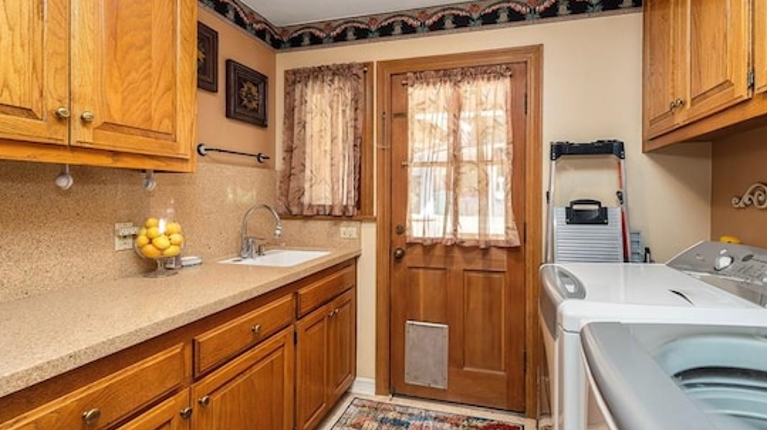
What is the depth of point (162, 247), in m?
1.533
